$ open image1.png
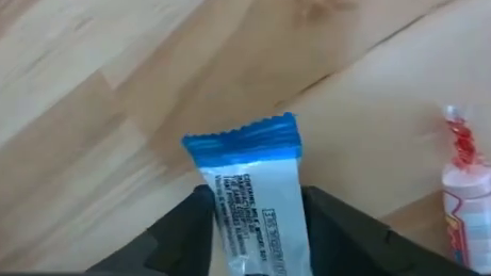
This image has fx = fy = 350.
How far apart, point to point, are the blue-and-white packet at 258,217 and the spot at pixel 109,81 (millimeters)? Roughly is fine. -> 61 mm.
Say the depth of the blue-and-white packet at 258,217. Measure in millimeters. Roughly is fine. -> 95 mm.
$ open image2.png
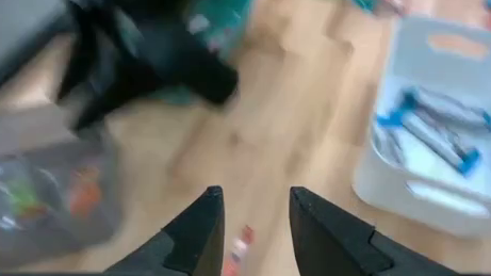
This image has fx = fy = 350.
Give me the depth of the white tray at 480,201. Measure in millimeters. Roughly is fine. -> 257 mm.
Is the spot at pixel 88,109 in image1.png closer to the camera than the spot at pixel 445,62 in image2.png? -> Yes.
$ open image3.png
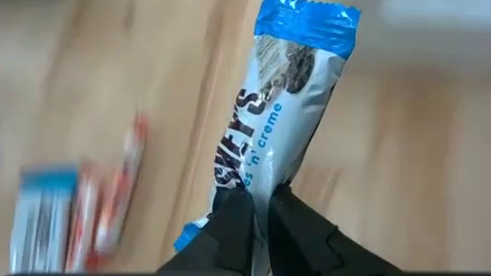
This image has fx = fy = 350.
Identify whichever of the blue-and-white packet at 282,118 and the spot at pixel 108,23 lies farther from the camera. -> The spot at pixel 108,23.
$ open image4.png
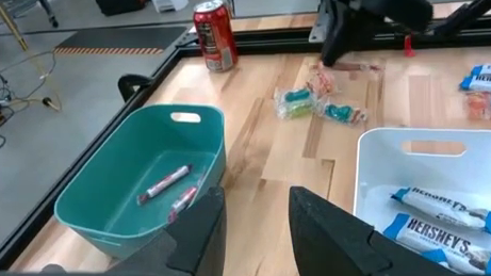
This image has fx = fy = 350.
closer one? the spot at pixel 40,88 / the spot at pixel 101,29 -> The spot at pixel 40,88.
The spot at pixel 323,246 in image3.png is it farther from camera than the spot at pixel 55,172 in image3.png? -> No.
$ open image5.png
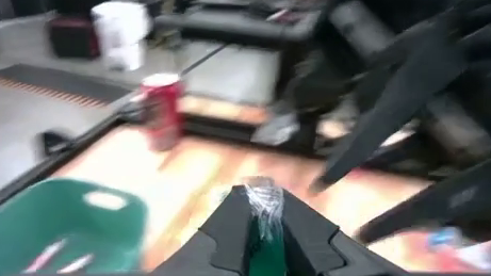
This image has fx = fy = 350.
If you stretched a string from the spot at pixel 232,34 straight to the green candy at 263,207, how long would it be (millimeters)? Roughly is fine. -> 919 mm.
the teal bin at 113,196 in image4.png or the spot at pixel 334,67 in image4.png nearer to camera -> The teal bin at 113,196 in image4.png.
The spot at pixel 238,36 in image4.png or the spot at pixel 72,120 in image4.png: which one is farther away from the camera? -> The spot at pixel 72,120 in image4.png.
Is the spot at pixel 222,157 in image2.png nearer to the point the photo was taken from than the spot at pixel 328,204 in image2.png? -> No.
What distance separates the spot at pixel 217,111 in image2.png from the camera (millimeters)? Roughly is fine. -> 386 mm.
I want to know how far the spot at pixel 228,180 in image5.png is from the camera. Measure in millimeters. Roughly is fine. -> 542 mm.
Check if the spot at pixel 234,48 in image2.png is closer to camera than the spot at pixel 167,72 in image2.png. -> No.
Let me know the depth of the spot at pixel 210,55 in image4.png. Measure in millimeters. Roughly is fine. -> 660 mm.
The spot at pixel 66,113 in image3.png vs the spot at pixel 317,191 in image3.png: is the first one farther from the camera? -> Yes.
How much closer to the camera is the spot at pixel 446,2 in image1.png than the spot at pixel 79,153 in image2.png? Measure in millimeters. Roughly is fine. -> 252 mm.
